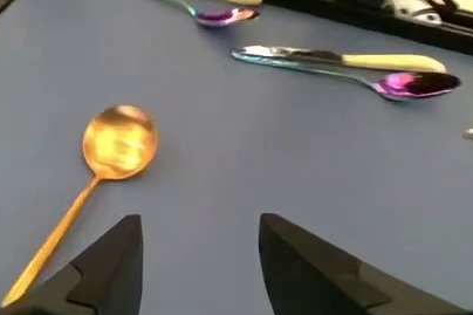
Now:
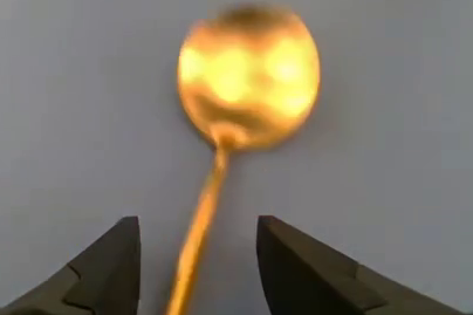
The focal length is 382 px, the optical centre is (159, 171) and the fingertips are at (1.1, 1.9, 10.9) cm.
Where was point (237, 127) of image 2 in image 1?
[109, 168]
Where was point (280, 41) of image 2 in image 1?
[132, 127]
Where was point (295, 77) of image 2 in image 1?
[143, 145]
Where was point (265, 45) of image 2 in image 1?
[125, 128]
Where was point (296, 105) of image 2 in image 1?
[142, 159]
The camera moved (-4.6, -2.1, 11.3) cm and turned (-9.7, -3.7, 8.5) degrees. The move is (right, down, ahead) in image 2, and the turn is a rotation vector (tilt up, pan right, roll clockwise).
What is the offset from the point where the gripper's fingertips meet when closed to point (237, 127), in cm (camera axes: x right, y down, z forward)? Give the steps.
Match in image 1: (109, 168)
Lens distortion: small
With the camera's turn undone = (109, 168) rotated by (9.7, 3.7, -8.5) degrees = (129, 109)
Parallax in x = 129 − 237 = -108 px
Pixels from centre = 129 − 159 = -30 px
Depth = (focal length × move right − pixels from centre × move ahead) / parallax = (382 × (-4.6) − (-30) × 11.3) / (-108) = (-1757.2 − (-339)) / (-108) = -1418.2 / (-108) = 13.1 cm
Right of the camera = (x − centre x) × depth / focal length = (237 − 159) × 13.1 / 382 = 2.7 cm
Down from the camera = (y − centre y) × depth / focal length = (127 − 171) × 13.1 / 382 = -1.5 cm
Offset = (right, down, depth) − fingertips = (2.7, -1.5, 13.1) − (1.1, 1.9, 10.9) = (1.6, -3.4, 2.2) cm
Between the fingers? no
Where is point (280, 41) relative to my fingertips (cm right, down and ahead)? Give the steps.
Match in image 1: (132, 127)
Lens distortion: small
With the camera's turn undone = (132, 127) rotated by (9.7, 3.7, -8.5) degrees = (145, 63)
Parallax in x = 145 − 280 = -135 px
Pixels from centre = 145 − 159 = -14 px
Depth = (focal length × move right − pixels from centre × move ahead) / parallax = (382 × (-4.6) − (-14) × 11.3) / (-135) = (-1757.2 − (-158.2)) / (-135) = -1599 / (-135) = 11.8 cm
Right of the camera = (x − centre x) × depth / focal length = (280 − 159) × 11.8 / 382 = 3.7 cm
Down from the camera = (y − centre y) × depth / focal length = (41 − 171) × 11.8 / 382 = -4.0 cm
Offset = (right, down, depth) − fingertips = (3.7, -4.0, 11.8) − (1.1, 1.9, 10.9) = (2.6, -5.9, 0.9) cm
Between the fingers? no
